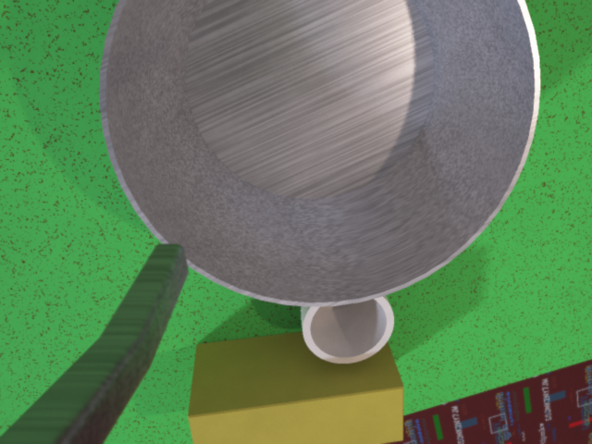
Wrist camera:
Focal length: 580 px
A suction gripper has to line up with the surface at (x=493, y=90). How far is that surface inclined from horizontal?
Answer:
73°
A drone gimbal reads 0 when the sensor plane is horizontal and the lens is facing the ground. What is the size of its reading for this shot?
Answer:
25°
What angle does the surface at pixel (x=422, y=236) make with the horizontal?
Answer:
78°
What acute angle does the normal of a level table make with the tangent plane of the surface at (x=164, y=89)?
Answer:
27°
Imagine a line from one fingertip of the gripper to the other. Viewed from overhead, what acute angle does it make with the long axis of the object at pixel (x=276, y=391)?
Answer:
1°
